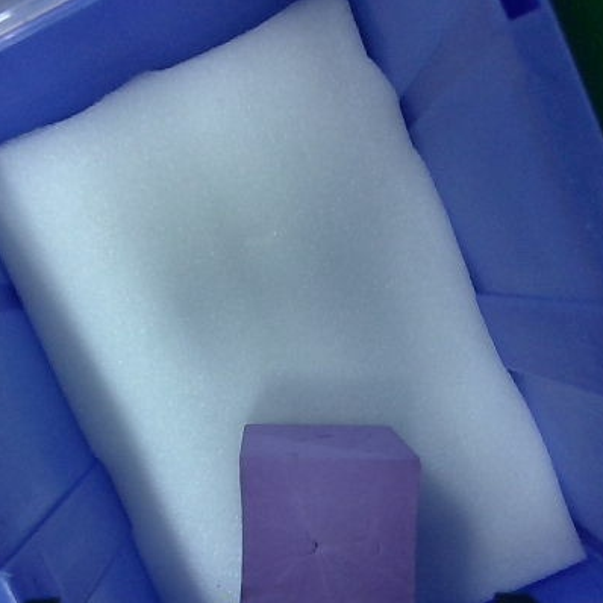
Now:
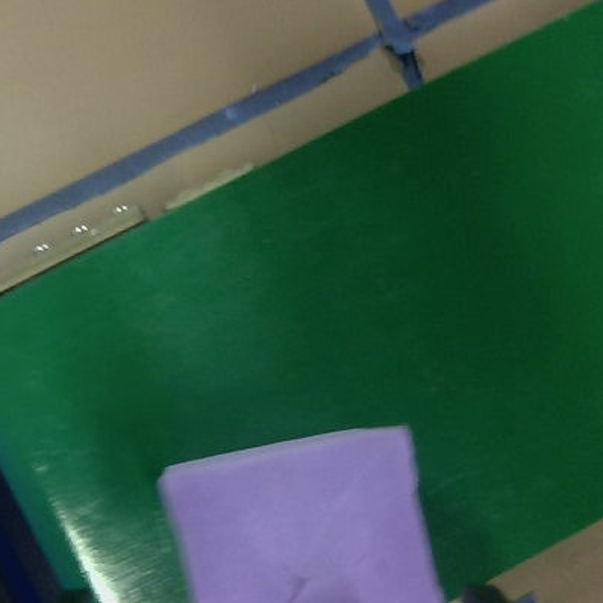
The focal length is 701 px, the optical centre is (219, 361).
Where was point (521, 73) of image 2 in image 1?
out of view
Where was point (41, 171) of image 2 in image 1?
out of view
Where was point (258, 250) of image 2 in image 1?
out of view
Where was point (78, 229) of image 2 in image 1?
out of view
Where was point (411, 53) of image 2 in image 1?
out of view
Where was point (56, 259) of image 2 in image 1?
out of view
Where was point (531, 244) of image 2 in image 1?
out of view
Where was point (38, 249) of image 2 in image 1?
out of view
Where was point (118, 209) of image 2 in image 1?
out of view
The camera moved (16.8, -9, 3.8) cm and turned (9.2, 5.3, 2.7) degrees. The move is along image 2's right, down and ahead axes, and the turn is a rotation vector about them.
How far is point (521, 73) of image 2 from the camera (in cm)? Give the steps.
In image 1: out of view, so can't triangulate
Depth ≈ 22.4 cm
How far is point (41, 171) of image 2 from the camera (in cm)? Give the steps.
In image 1: out of view, so can't triangulate
Depth ≈ 29.0 cm
